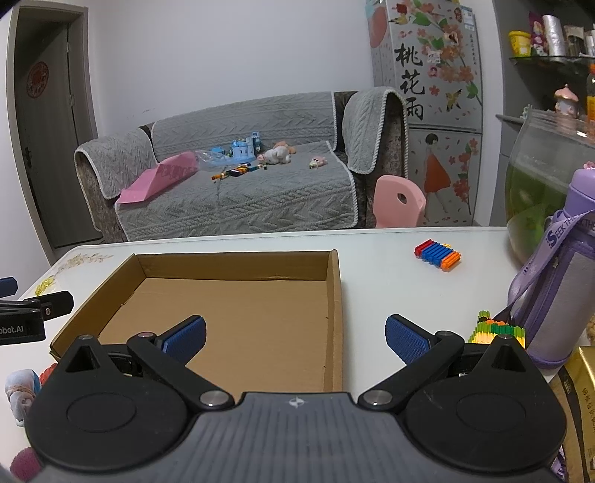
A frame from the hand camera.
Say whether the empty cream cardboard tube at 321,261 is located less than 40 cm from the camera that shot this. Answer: I can't see the empty cream cardboard tube here.
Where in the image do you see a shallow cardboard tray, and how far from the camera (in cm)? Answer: 337,297, 27.4 cm
